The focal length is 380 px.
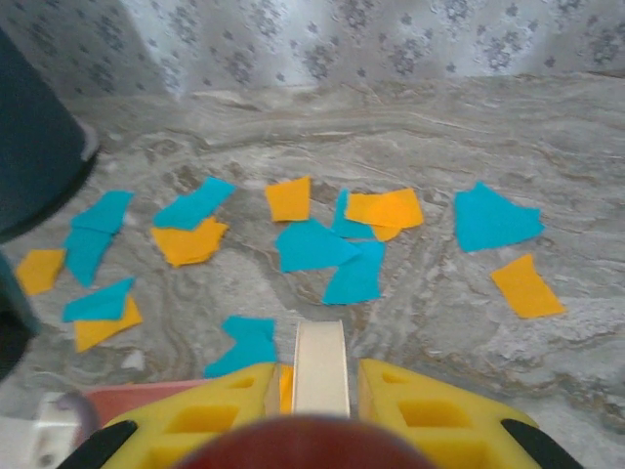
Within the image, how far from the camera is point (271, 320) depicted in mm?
333

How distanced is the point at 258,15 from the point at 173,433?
0.52m

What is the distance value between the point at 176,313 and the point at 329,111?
1.031 feet

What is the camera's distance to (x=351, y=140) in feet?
1.51

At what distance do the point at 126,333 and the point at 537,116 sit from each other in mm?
492

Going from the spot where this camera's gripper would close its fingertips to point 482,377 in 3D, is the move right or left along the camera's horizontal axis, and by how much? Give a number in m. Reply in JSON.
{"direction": "right", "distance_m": 0.123}

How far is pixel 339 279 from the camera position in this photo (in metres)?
0.35

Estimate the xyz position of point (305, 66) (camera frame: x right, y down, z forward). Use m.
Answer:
(-0.012, -0.232, 0.526)

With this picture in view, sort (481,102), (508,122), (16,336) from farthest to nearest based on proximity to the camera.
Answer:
(481,102)
(508,122)
(16,336)

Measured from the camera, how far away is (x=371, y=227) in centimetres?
37.5

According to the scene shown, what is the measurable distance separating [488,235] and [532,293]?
64 millimetres

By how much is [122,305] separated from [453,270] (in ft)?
1.02

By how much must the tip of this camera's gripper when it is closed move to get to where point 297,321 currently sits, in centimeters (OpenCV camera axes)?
(-1.5, 4.0, 23.6)

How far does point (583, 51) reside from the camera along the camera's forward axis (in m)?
0.45

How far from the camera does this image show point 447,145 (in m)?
0.43

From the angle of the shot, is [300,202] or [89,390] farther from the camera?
[300,202]

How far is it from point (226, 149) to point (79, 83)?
0.32 m

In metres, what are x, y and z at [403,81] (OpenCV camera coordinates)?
(0.122, -0.208, 0.516)

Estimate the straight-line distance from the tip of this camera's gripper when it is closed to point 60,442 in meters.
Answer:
0.19

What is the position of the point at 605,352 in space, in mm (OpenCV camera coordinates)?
(213, 85, 275)

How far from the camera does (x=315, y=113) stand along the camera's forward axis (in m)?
0.50

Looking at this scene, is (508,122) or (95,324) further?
(508,122)

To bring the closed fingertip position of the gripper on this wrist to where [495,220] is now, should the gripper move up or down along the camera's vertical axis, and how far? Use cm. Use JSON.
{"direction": "up", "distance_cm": 4.9}

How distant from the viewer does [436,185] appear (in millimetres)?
396

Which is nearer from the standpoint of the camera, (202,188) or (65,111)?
(202,188)

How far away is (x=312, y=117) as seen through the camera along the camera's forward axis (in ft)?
1.64

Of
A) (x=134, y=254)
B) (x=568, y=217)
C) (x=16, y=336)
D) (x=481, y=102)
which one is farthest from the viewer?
(x=481, y=102)
